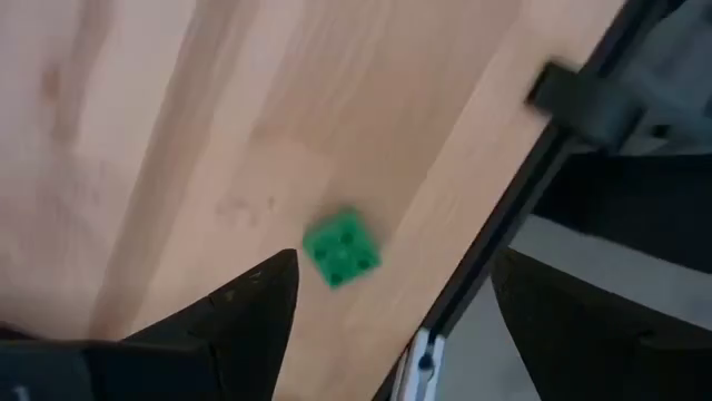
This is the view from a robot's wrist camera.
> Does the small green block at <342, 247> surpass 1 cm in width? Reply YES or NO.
YES
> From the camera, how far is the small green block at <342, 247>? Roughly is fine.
19 cm
